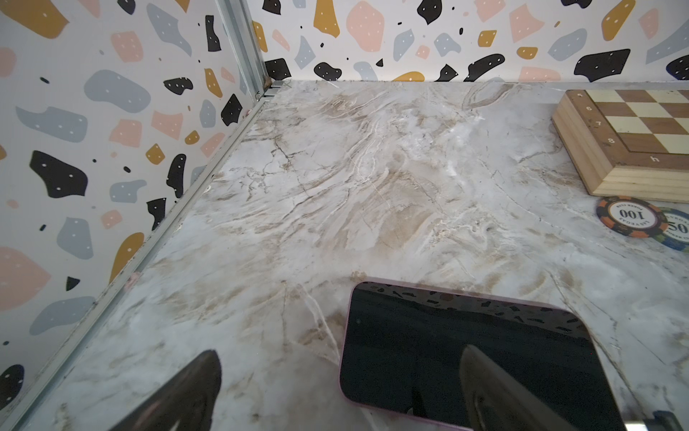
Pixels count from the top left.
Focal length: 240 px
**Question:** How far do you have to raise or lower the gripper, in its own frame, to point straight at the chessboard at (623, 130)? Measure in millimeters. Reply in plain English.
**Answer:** The up/down offset of the chessboard at (623, 130) from the tool axis, in gripper coordinates, is 61mm up.

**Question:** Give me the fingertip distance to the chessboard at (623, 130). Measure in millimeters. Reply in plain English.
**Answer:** The chessboard at (623, 130) sits 303mm from the gripper's fingertips.

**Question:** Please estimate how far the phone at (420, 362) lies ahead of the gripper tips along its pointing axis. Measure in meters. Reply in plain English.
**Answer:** In the gripper's forward direction, the gap from the tips to the phone at (420, 362) measures 0.032m.

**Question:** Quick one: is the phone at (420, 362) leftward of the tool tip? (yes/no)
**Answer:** no

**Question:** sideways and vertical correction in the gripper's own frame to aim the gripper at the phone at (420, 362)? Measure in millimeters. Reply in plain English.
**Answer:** To center the phone at (420, 362) on the tool axis, the gripper moves 48mm right and 47mm down.

